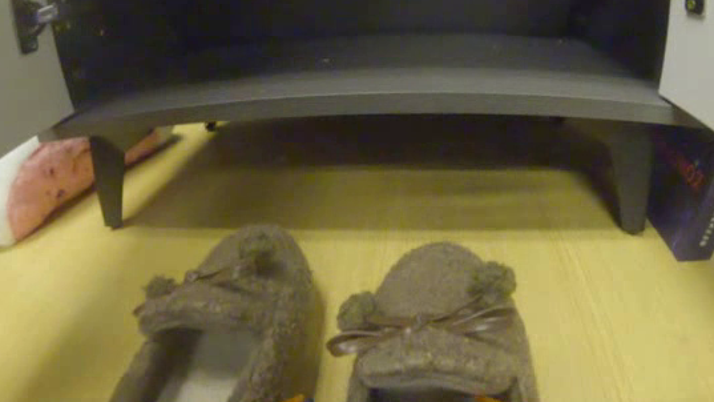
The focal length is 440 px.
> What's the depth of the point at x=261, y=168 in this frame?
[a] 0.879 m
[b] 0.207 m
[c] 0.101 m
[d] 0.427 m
[d] 0.427 m
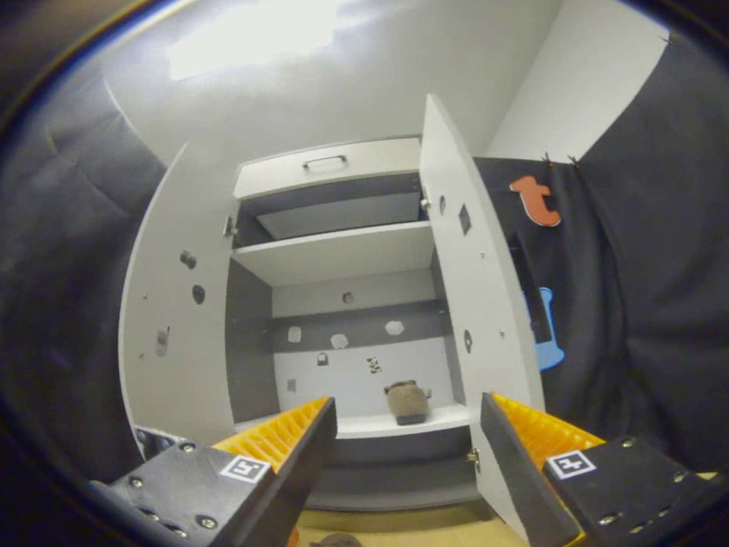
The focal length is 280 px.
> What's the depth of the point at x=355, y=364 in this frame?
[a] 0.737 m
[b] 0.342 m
[a] 0.737 m
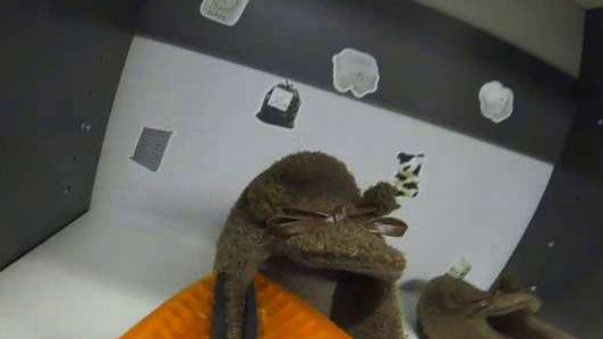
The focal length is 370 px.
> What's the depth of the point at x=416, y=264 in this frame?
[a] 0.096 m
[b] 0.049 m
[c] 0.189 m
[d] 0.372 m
[d] 0.372 m
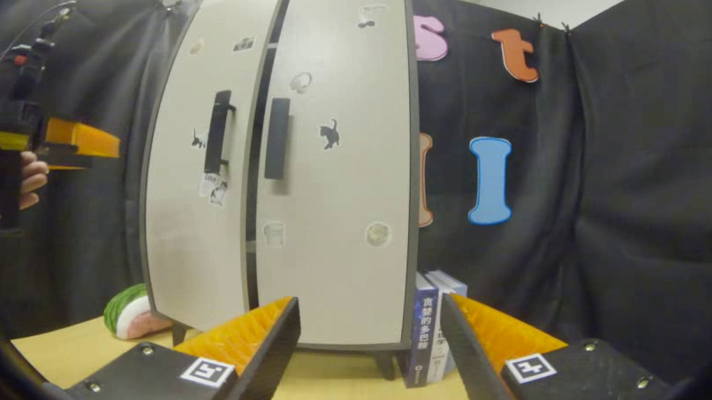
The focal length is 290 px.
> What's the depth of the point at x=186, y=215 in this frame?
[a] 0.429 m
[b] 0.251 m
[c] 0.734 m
[a] 0.429 m
